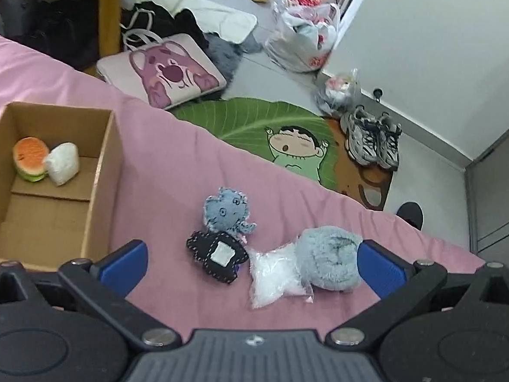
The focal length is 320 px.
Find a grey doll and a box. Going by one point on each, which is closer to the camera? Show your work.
Grey doll: pixel (226, 210), depth ≈ 36.9 cm
Box: pixel (104, 176), depth ≈ 30.6 cm
Compare the depths: 30.6 < 36.9
Closer: box
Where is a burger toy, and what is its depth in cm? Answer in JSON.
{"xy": [30, 159], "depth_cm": 33.3}
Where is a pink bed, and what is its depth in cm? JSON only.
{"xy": [18, 81], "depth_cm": 41.3}
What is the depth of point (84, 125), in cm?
34.7
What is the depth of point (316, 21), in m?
1.244
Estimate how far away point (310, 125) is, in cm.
119.9
